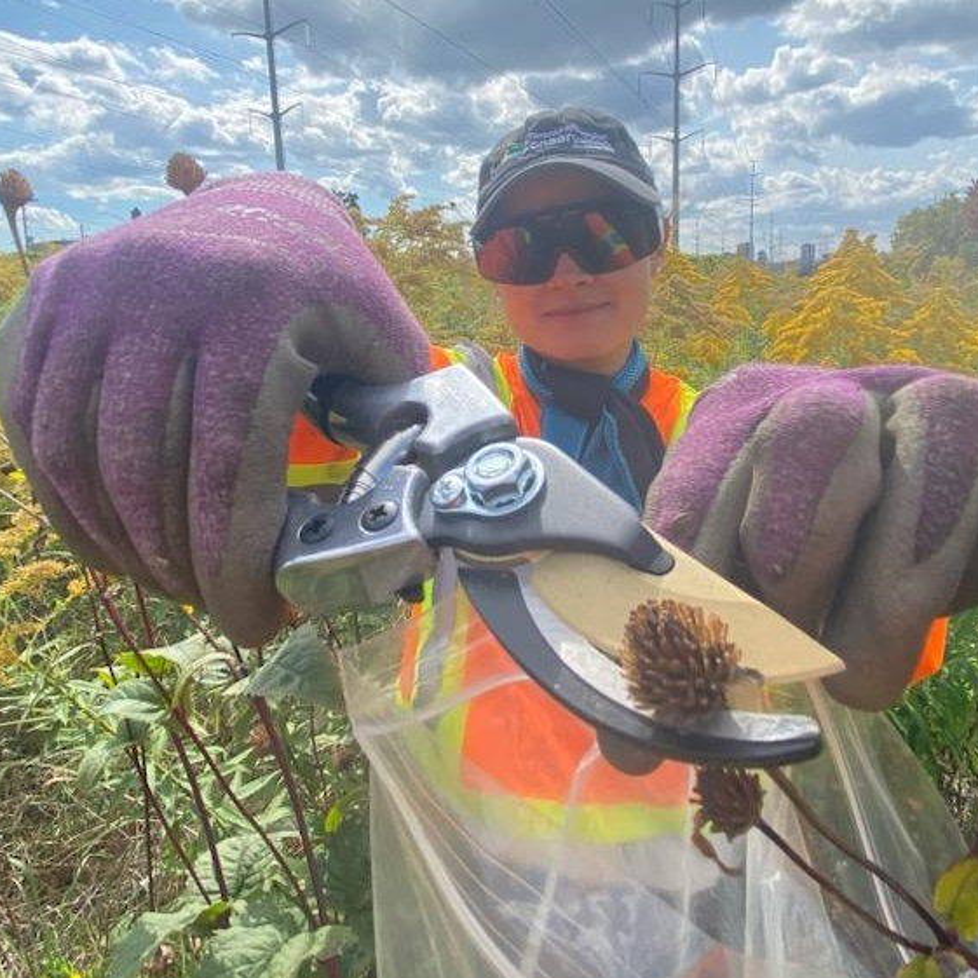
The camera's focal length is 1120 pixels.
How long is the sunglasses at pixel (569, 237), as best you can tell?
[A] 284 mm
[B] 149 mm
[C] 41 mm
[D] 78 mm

B

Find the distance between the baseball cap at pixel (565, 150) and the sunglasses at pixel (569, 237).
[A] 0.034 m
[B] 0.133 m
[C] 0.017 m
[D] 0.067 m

D

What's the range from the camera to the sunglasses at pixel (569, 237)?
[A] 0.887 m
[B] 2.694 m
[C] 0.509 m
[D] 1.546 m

A

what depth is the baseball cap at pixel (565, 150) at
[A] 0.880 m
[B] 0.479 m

A

